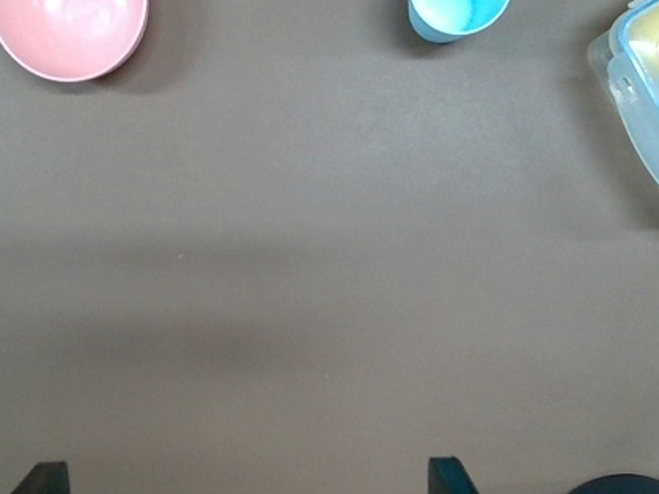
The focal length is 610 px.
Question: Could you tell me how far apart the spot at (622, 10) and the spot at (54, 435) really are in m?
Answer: 0.655

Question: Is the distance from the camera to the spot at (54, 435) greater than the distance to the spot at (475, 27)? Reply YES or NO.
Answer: YES

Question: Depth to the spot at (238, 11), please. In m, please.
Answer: 0.533

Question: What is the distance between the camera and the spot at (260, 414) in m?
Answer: 0.582

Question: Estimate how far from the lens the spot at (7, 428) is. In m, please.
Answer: 0.585

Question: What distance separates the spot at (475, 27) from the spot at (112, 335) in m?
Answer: 0.425

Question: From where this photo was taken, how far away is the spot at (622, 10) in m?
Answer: 0.534

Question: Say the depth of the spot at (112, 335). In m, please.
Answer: 0.572

